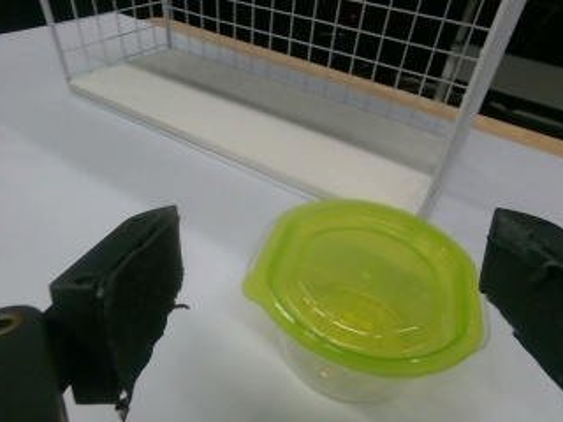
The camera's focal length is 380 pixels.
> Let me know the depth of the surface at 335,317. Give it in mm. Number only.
164
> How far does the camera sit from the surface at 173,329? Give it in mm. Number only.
220
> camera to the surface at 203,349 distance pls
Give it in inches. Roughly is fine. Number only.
8
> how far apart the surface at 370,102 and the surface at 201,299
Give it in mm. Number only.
333
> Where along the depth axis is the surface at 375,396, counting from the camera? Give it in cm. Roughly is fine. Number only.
20
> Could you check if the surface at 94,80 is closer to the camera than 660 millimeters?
Yes
